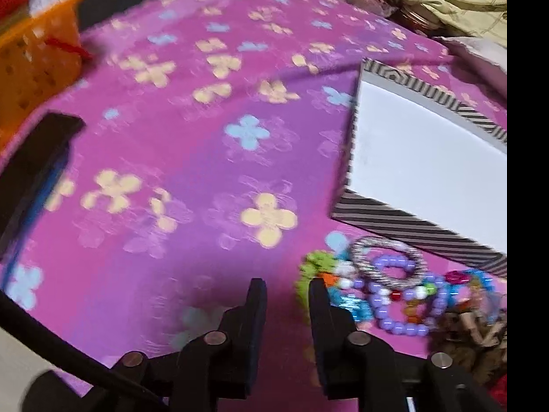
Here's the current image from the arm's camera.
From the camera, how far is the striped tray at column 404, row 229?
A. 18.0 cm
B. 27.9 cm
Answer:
A.
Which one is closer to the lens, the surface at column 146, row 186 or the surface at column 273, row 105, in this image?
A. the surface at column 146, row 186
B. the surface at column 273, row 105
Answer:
A.
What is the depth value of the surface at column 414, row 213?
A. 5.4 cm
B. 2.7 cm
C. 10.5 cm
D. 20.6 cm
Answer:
D.
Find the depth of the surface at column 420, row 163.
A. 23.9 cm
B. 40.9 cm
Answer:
A.
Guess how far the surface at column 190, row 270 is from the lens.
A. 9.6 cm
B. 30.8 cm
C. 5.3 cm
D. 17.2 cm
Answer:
D.
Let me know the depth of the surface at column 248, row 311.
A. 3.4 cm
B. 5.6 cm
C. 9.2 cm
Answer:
C.
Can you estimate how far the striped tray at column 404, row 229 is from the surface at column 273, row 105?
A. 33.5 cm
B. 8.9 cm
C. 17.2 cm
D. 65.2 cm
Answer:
C.
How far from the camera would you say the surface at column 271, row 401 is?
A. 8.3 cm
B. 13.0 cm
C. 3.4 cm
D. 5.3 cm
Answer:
B.
